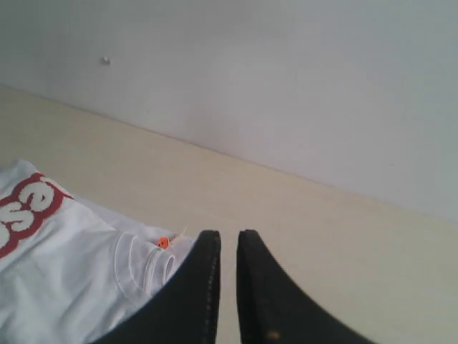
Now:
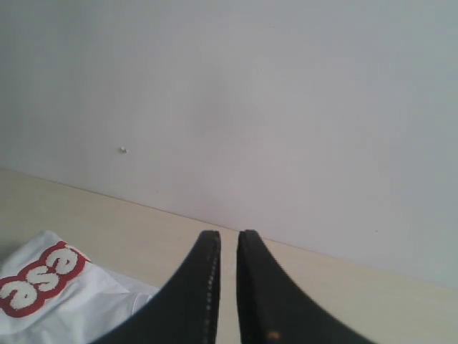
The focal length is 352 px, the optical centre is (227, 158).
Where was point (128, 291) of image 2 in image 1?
[113, 228]
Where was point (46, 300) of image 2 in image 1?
[20, 241]
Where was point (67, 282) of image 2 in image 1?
[43, 220]
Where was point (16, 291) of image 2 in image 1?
out of view
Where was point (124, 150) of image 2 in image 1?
[107, 61]
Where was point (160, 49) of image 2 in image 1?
out of view
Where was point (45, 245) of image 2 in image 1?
[18, 177]
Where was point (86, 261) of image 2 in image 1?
[64, 196]
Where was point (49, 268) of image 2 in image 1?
[22, 204]
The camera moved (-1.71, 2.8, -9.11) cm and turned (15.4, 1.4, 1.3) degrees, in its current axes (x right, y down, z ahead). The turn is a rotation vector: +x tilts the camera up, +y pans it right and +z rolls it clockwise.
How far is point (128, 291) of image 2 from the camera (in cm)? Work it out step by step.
Match in image 1: (113, 228)
Lens distortion: small
With the camera's turn undone = (113, 228) rotated by (-15.4, -1.4, -1.3) degrees = (94, 339)
Disparity in y = 339 - 291 = 48 px
Pixels from centre = 339 - 158 = 181 px
Depth = (focal length × move down - pixels from centre × move ahead) / disparity = (352 × 2.8 - 181 × (-9.11)) / 48 = (985.6 - (-1648.91)) / 48 = 2634.51 / 48 = 54.9 cm
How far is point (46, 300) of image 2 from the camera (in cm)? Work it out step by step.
Match in image 1: (20, 241)
Lens distortion: small
With the camera's turn undone = (20, 241) rotated by (-15.4, -1.4, -1.3) degrees = (-13, 359)
Disparity in x = -13 - 46 = -59 px
Pixels from centre = -13 - 227 = -240 px
Depth = (focal length × move right - pixels from centre × move ahead) / disparity = (352 × (-1.71) - (-240) × (-9.11)) / (-59) = (-601.92 - 2186.4) / (-59) = -2788.32 / (-59) = 47.3 cm
